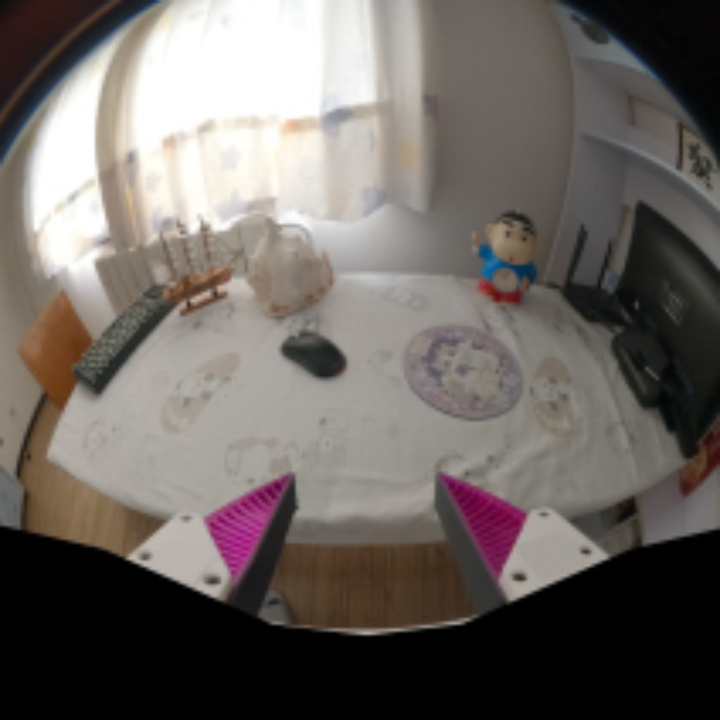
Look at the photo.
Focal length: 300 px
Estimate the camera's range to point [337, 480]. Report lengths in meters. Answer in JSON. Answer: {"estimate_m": 0.366}
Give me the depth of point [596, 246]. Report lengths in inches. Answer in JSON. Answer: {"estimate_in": 30.0}
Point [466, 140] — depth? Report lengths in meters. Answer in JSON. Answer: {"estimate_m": 0.633}
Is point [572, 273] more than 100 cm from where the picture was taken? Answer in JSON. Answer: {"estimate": false}
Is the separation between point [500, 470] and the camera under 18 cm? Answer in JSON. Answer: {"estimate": false}
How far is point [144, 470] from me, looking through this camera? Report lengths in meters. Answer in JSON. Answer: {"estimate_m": 0.343}
